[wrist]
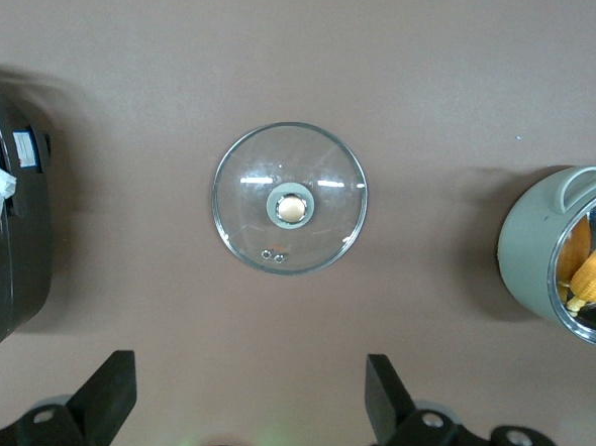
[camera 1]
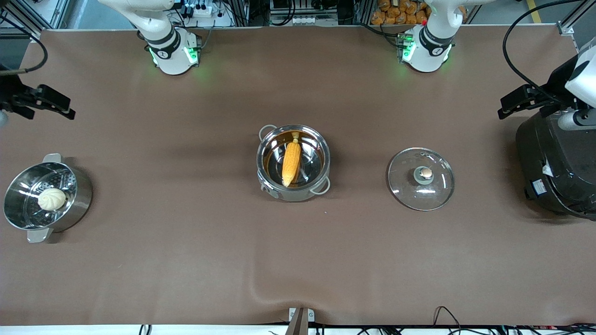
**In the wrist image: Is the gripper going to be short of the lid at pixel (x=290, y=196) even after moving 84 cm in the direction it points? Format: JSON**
{"estimate": false}

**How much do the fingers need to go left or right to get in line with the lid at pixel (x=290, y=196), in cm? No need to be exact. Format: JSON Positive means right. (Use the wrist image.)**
{"right_cm": 3}

